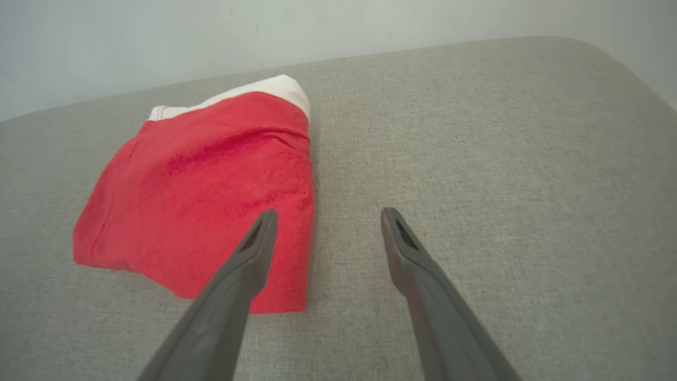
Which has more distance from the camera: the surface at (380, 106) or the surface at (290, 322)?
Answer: the surface at (380, 106)
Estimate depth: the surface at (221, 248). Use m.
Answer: 0.162 meters
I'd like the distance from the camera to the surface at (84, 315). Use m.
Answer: 0.183 meters
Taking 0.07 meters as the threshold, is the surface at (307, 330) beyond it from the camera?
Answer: yes
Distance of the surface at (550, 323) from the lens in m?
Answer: 0.145 meters
